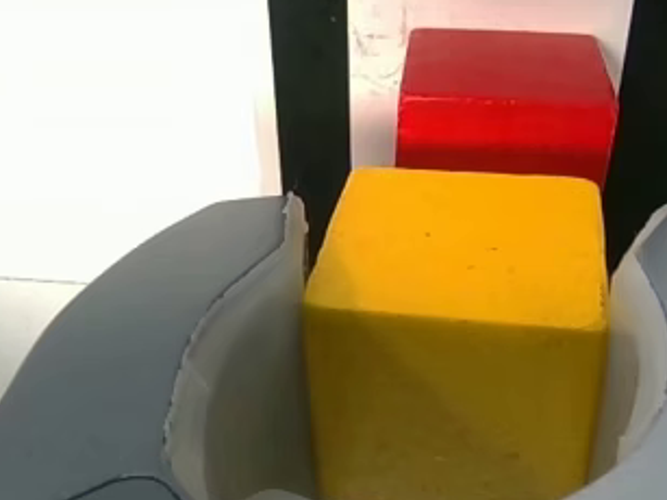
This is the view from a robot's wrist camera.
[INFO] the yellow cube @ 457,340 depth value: 10.9 cm
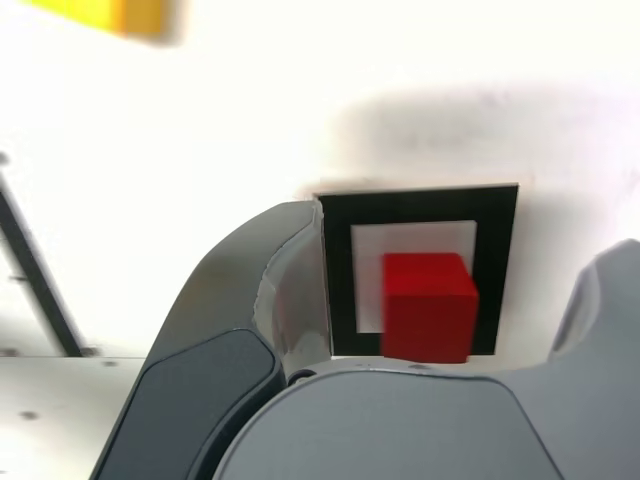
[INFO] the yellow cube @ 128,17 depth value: 13.9 cm
